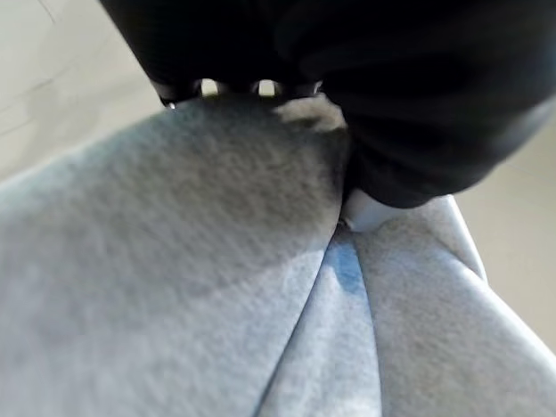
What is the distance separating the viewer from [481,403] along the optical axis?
78 millimetres

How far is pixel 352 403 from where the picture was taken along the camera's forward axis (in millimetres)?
77

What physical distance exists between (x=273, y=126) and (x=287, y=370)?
7.7 centimetres

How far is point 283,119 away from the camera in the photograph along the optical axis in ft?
0.334

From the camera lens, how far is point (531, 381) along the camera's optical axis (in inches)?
3.11

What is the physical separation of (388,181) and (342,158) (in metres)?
0.027

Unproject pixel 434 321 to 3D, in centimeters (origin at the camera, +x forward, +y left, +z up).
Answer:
(9.1, -5.2, -3.8)

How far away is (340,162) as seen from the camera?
0.100 meters

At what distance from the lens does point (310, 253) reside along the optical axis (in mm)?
88

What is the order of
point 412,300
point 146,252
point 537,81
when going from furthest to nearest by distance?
point 412,300 > point 146,252 > point 537,81

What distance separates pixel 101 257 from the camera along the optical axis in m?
0.064

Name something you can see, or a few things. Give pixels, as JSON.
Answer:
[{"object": "grey cloth", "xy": [172, 288]}]

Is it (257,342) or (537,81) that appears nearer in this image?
(537,81)

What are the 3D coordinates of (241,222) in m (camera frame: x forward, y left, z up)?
(0.080, 0.010, -0.004)

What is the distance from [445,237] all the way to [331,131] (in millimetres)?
57

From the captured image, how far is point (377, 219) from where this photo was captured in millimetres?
100
